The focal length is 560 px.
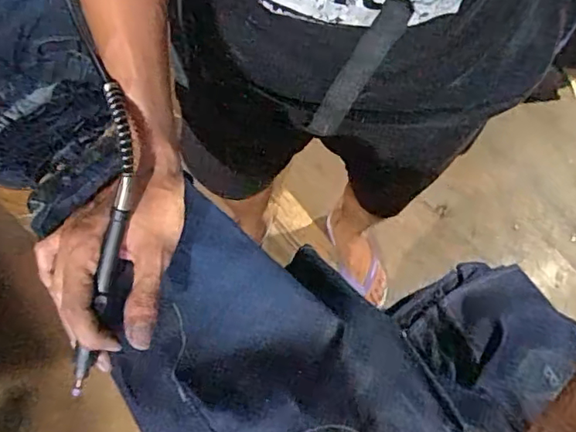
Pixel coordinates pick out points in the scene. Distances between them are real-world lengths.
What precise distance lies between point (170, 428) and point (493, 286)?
2.815 feet

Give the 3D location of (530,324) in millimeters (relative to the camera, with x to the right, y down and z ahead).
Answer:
(441, 200, 1078)

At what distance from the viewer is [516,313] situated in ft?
3.572

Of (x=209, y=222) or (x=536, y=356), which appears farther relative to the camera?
(x=536, y=356)

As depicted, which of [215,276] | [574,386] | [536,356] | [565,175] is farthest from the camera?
[565,175]

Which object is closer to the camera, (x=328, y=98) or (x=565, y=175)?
(x=328, y=98)

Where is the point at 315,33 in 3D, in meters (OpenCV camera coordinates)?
(0.020, -0.146, 0.444)

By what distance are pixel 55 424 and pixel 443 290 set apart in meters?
0.866

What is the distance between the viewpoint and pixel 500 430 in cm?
96.6

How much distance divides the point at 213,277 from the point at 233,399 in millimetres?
97

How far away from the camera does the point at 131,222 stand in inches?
15.43

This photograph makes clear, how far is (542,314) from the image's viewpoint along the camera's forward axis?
1.093 m

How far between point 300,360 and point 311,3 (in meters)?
0.267

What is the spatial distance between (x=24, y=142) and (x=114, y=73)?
0.551m

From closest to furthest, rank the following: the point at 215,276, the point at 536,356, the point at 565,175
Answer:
the point at 215,276 → the point at 536,356 → the point at 565,175

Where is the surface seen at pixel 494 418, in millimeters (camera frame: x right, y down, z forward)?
(339, 337, 977)

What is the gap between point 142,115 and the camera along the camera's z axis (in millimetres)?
402

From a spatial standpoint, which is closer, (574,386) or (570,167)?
(574,386)

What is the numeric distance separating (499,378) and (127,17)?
90.0 cm

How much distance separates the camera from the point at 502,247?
1.513 m

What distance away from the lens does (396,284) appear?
4.828 feet

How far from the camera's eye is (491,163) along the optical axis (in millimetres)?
1575

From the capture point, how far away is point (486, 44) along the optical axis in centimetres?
47.1
